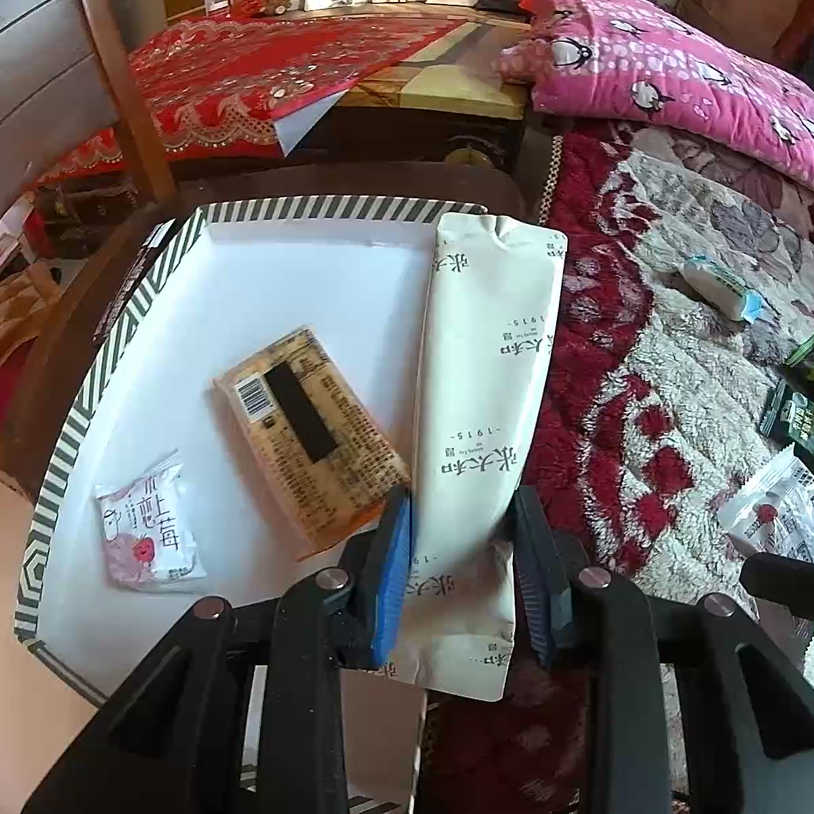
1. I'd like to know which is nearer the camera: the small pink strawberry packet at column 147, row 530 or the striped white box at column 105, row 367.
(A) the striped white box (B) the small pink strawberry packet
(B) the small pink strawberry packet
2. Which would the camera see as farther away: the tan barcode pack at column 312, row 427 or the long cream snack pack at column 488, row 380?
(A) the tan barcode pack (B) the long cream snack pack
(A) the tan barcode pack
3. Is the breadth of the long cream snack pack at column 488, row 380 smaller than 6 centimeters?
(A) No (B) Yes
(B) Yes
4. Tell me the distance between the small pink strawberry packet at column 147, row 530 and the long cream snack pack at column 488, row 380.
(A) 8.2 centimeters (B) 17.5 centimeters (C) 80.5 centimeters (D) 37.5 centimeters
(B) 17.5 centimeters
